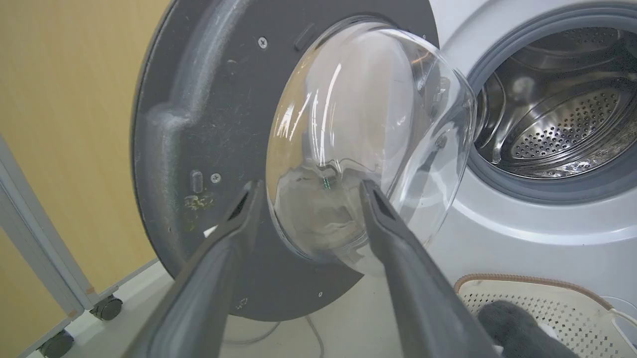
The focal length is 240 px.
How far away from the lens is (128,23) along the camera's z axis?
0.512m

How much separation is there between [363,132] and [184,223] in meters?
0.164

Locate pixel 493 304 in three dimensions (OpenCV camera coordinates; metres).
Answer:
(0.386, 0.285, 0.512)

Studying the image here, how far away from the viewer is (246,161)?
0.675 ft

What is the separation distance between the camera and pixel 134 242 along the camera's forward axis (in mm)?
641

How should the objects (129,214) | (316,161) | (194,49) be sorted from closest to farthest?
1. (194,49)
2. (316,161)
3. (129,214)

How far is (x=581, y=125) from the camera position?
64.7 centimetres

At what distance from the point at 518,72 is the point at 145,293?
125.9 centimetres

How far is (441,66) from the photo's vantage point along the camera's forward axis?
0.831 ft

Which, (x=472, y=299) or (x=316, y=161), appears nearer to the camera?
(x=316, y=161)

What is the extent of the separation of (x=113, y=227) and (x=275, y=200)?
59.1cm

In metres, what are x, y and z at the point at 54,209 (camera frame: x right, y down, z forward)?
(-0.537, 0.075, 0.479)

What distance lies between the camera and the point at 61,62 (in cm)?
43.5

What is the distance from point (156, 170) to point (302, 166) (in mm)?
111

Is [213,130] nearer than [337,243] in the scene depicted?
Yes

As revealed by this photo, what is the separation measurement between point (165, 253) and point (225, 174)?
0.077 m

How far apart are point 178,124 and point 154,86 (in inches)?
1.27

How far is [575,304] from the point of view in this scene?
0.458 metres

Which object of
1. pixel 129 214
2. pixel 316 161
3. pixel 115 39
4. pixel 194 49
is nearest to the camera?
pixel 194 49

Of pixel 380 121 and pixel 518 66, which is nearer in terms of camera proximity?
pixel 380 121

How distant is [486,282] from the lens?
0.507 m

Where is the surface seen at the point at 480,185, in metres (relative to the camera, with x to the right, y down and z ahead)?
(0.345, 0.026, 0.503)

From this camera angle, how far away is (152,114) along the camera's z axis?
168 mm
